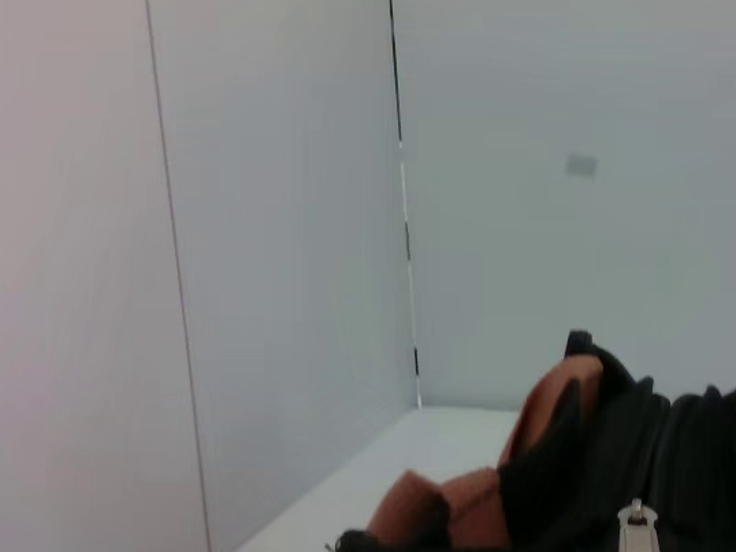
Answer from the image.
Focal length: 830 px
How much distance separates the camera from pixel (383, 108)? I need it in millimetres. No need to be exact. about 908 mm
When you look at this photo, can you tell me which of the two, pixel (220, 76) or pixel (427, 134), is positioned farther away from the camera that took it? pixel (427, 134)
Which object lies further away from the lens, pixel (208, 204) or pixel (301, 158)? pixel (301, 158)
